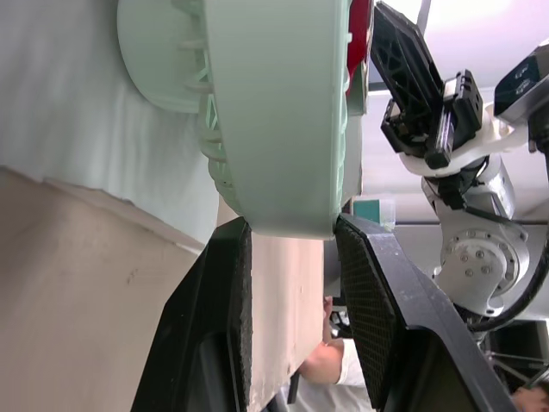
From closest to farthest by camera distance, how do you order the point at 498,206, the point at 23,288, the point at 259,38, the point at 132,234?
the point at 259,38, the point at 23,288, the point at 132,234, the point at 498,206

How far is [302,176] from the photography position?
2.90 inches

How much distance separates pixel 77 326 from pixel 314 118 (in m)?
0.088

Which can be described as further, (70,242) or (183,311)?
(70,242)

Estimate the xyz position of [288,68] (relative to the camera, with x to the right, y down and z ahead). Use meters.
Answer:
(0.003, -0.025, 0.061)

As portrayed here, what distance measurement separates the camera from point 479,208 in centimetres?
24.9

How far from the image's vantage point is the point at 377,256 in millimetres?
68

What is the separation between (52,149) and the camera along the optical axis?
0.083 m

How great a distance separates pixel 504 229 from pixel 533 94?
0.104 meters

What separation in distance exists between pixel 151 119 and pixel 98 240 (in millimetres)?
45

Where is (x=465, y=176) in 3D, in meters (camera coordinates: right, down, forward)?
(0.137, -0.021, 0.238)

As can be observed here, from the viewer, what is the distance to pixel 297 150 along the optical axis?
70 mm

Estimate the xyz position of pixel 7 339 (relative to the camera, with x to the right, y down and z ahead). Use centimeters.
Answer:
(-6.3, 3.1, 7.9)

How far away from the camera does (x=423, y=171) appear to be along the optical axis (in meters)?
0.255

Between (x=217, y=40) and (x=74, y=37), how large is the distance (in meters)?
0.051

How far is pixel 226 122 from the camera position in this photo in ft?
0.223

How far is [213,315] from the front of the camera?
6.1 centimetres

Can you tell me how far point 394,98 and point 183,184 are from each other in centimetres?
15.4

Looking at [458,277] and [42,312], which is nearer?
[42,312]

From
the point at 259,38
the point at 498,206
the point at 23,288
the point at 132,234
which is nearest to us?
the point at 259,38

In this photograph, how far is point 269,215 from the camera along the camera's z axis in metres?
0.085

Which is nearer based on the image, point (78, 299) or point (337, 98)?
point (337, 98)
